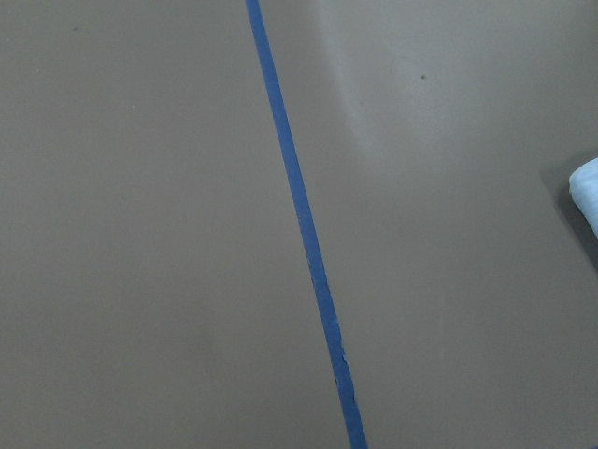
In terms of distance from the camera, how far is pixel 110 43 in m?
0.32

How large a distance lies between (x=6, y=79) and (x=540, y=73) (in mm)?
409

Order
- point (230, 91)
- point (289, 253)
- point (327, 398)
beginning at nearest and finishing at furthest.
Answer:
point (327, 398), point (289, 253), point (230, 91)

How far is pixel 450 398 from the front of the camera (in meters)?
0.27

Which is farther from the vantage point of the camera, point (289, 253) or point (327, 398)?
point (289, 253)

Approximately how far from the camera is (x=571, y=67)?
1.195 feet

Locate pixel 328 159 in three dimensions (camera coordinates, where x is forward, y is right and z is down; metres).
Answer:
(0.312, 0.021, -0.048)

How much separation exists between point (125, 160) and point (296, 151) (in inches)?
4.61

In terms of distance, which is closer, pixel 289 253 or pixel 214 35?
pixel 289 253

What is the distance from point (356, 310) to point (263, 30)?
0.737ft

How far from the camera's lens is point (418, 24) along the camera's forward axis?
0.36 meters

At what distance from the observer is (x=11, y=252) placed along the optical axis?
0.27m

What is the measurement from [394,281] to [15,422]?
239mm

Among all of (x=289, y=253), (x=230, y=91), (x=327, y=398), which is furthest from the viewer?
(x=230, y=91)

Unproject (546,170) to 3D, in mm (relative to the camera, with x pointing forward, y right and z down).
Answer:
(330, 188, -43)

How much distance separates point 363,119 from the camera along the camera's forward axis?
325 mm

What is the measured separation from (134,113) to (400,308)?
0.742ft

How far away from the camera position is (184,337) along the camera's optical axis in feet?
0.87

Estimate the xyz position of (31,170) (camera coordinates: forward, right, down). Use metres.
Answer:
(0.285, -0.176, -0.037)

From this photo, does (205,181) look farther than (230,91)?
No

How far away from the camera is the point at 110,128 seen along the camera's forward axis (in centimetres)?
30.0

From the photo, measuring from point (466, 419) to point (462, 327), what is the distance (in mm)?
56

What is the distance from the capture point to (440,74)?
346 millimetres
